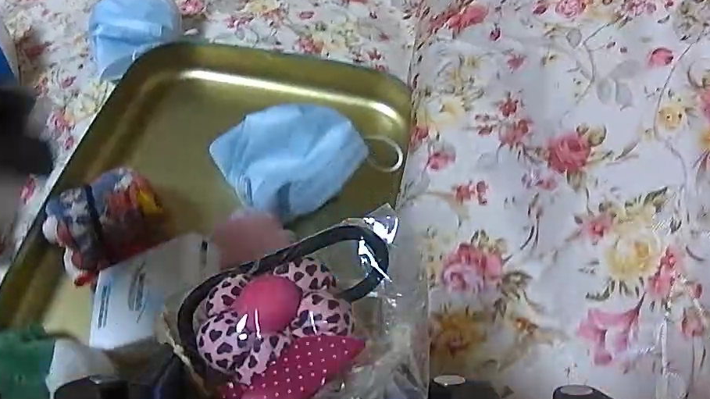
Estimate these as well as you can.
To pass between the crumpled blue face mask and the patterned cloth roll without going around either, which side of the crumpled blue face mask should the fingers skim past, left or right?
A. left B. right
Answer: A
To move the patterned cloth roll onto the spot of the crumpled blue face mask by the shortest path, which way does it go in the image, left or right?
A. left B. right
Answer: B
